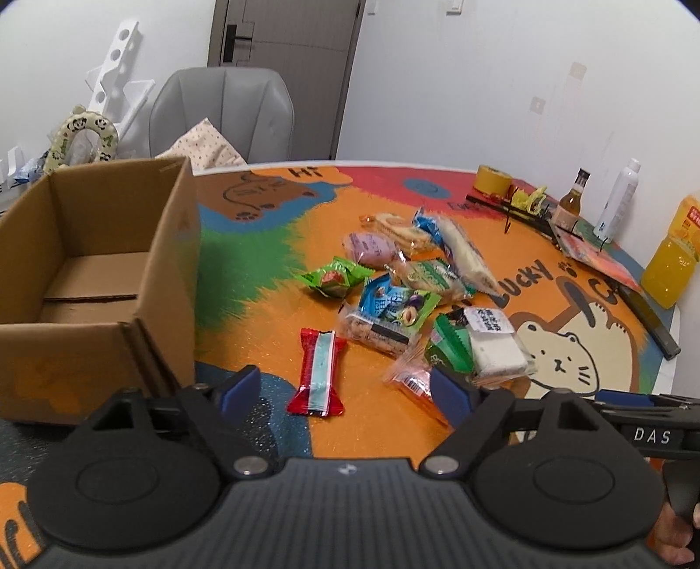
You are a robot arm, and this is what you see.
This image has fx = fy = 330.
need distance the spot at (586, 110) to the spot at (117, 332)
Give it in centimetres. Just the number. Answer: 112.6
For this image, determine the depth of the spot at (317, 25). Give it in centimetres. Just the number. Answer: 144.0
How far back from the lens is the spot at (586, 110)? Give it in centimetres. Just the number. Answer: 65.7
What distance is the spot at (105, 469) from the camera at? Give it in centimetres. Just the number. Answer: 4.7
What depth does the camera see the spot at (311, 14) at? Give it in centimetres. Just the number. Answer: 137.7
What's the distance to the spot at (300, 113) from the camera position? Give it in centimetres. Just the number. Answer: 180.8
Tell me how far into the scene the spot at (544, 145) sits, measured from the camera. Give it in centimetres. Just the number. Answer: 83.1
